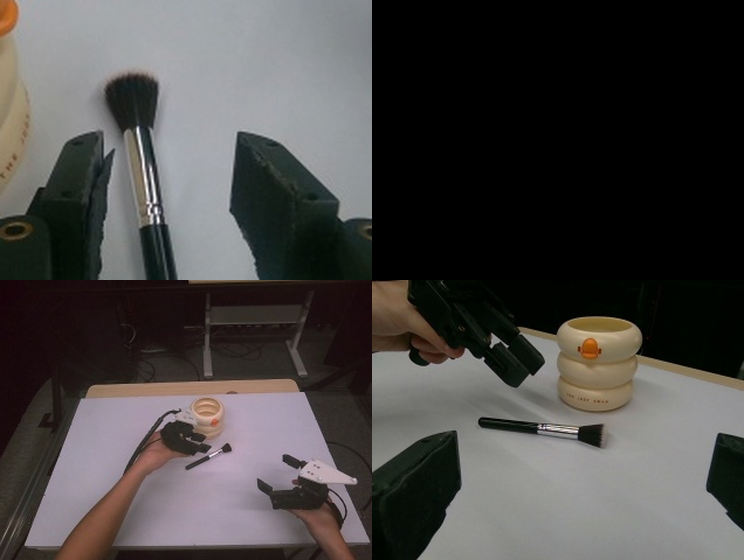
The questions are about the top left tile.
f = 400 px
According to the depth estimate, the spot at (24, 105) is 16.1 cm from the camera.
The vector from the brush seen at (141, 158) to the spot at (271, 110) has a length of 8.0 cm.
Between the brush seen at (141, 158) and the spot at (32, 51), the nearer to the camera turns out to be the brush seen at (141, 158).
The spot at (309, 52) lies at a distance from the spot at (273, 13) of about 3.6 cm.
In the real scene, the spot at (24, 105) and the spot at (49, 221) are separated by 10.3 cm, point to point.
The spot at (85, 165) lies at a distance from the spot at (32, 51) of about 14.8 cm.
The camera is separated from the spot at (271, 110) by 21.9 cm.
